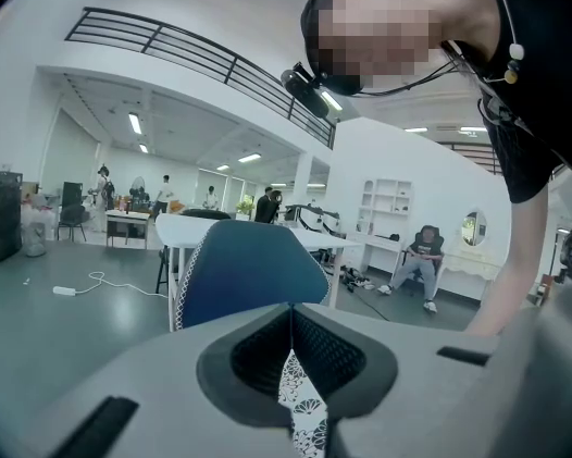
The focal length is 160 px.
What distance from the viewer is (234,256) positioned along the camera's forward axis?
365 mm

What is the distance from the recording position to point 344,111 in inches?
202.12

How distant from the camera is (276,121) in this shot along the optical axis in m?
2.819

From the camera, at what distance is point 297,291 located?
0.449m

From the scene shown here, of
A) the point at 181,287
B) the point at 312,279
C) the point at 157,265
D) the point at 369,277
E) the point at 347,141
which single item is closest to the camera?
the point at 181,287

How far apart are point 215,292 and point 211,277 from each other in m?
0.030

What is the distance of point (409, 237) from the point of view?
2.610m

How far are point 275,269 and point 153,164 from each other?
7.461m

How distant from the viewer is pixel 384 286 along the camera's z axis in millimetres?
2101

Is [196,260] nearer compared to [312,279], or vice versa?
[196,260]

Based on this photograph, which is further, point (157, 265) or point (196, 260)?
point (157, 265)

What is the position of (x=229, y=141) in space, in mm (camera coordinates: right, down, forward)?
(-1434, -2222, 3763)

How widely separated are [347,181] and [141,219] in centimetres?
393.4

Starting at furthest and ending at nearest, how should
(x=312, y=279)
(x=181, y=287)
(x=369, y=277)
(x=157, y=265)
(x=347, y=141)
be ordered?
(x=347, y=141) → (x=369, y=277) → (x=157, y=265) → (x=312, y=279) → (x=181, y=287)

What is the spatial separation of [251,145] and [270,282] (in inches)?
166.51

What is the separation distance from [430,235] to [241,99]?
4.016 meters

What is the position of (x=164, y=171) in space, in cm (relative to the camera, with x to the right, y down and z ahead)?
(-487.9, -229.8, 549.9)

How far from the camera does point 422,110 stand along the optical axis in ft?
14.437

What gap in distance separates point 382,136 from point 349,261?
109.77 inches

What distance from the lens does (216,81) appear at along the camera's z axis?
193.5 centimetres

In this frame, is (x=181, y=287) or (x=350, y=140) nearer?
(x=181, y=287)

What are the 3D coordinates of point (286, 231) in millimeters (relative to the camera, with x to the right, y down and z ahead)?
(2, 7, 516)

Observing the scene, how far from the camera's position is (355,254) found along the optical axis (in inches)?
109.51
